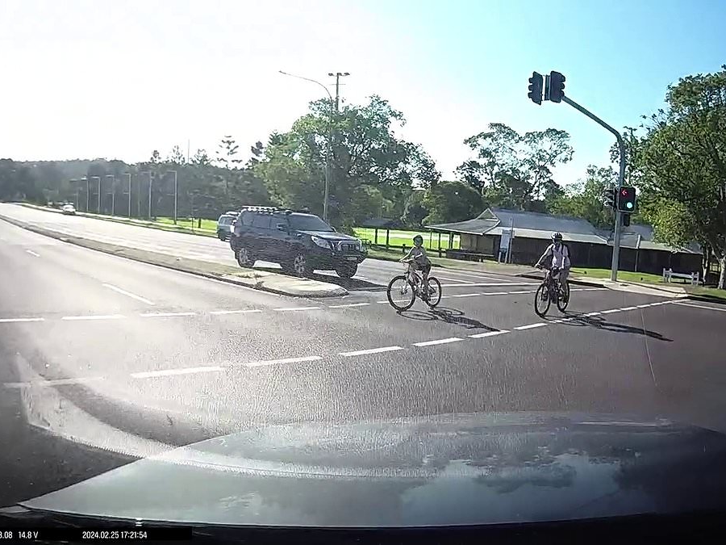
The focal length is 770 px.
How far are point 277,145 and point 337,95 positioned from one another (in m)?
2.86

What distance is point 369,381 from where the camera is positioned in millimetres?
7684

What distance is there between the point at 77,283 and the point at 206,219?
16369mm

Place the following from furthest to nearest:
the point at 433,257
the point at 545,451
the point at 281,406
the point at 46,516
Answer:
the point at 433,257 → the point at 281,406 → the point at 545,451 → the point at 46,516

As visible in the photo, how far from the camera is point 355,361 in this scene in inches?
346

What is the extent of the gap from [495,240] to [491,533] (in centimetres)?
3069

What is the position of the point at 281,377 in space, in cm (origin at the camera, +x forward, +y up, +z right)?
(772, -105, -82)

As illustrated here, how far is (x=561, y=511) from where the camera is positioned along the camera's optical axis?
2699 mm

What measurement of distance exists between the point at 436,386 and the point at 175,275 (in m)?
10.4

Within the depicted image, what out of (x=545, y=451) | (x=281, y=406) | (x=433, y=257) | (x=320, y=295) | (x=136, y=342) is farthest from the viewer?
(x=433, y=257)

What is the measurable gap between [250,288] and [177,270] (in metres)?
2.91

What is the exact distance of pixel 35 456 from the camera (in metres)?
4.98

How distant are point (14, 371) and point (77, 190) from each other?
99.3 ft

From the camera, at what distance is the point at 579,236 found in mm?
31270

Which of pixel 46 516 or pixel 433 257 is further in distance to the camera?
pixel 433 257

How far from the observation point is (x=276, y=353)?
905cm

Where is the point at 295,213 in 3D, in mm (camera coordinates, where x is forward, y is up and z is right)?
(19158, 1457, -1666)

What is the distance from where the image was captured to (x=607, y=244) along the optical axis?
3137 cm

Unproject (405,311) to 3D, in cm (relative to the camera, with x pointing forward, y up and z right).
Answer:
(1383, -69, 76)

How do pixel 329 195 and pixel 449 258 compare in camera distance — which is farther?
pixel 449 258

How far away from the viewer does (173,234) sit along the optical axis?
3284 cm

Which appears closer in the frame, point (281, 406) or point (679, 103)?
point (281, 406)

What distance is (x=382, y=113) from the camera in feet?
63.0
